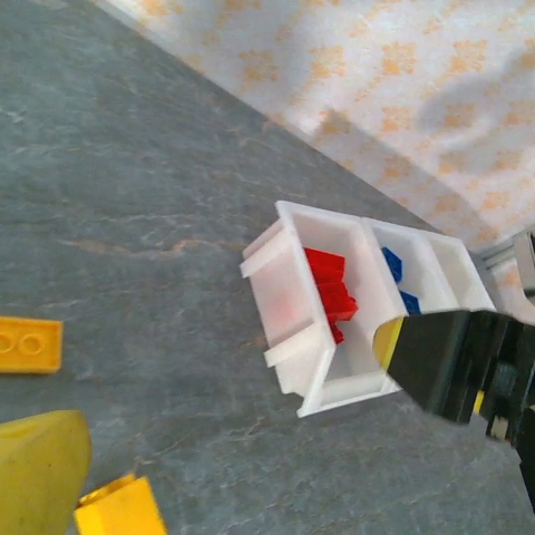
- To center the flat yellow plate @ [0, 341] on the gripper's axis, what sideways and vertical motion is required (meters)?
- Go 0.178 m to the left and 0.079 m down.
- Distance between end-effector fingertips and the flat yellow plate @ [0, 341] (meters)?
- I estimate 0.241 m.
